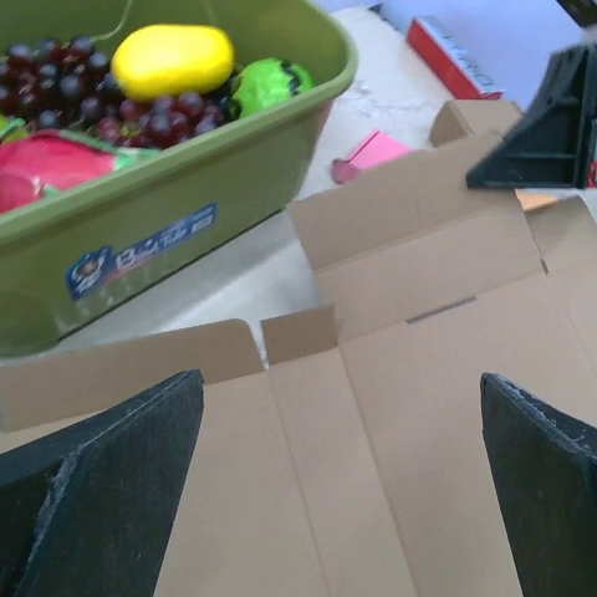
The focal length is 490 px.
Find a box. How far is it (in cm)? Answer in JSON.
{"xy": [340, 479], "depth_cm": 36.6}
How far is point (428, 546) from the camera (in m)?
0.354
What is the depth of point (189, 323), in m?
0.410
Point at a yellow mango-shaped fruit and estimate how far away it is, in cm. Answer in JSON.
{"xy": [163, 59], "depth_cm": 40.8}
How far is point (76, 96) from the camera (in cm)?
42.6
